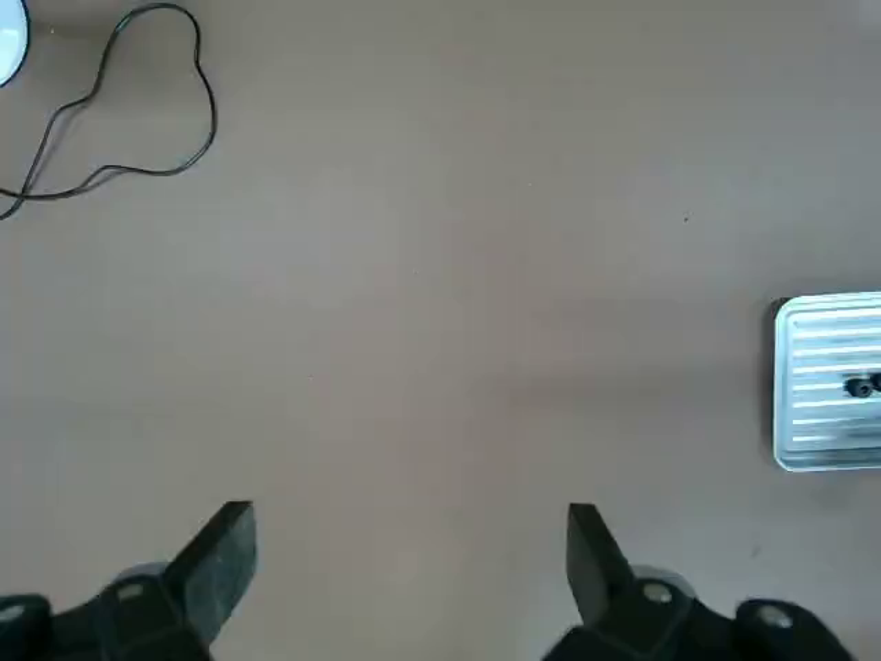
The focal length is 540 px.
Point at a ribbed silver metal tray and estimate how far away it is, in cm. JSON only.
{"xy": [828, 336], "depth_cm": 58.7}
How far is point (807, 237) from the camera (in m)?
0.576
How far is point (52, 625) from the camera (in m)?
0.095
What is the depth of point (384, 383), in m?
0.610
